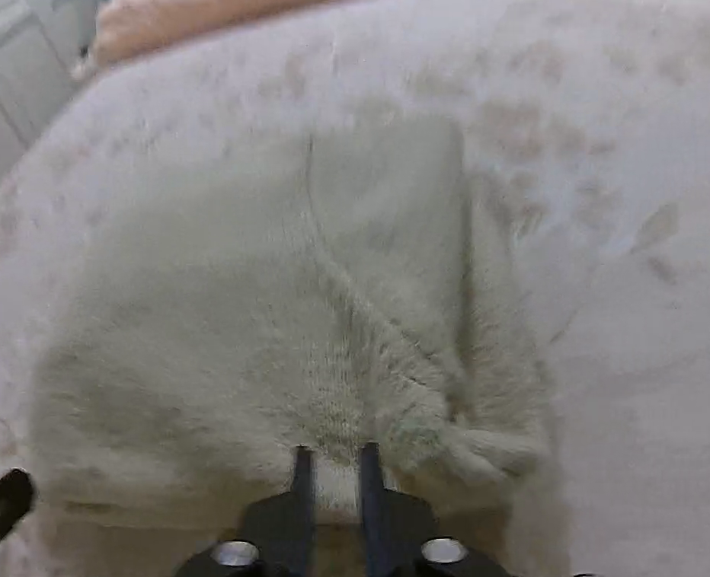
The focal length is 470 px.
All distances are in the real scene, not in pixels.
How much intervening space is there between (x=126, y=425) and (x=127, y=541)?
0.232 ft

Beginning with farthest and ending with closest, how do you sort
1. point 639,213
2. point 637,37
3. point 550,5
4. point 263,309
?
point 550,5 → point 637,37 → point 639,213 → point 263,309

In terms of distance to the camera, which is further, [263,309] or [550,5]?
[550,5]

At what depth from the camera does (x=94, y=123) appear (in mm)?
622

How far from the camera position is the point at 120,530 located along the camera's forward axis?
0.650 ft

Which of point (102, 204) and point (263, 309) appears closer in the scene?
point (263, 309)

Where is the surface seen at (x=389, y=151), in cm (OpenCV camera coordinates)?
(1.9, -7.7, 25.5)

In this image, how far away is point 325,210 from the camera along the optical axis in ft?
0.767

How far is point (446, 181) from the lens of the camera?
0.222 m

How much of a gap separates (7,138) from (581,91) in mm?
1540

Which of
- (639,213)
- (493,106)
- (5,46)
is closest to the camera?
(639,213)

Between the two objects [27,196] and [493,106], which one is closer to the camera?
[493,106]

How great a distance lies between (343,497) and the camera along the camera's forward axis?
0.154 meters

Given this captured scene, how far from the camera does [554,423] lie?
0.192m

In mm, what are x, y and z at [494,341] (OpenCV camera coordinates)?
(52, 19, 172)

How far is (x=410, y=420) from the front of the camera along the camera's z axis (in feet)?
0.476

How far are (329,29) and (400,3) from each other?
0.139 metres

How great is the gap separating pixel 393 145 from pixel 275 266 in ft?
0.327

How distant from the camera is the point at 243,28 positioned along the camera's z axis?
0.756m

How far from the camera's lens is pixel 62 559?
19.1 centimetres

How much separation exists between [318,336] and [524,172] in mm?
205

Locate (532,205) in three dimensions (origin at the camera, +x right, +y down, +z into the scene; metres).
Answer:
(0.112, -0.055, 0.283)

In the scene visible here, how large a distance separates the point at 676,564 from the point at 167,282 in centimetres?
26.7
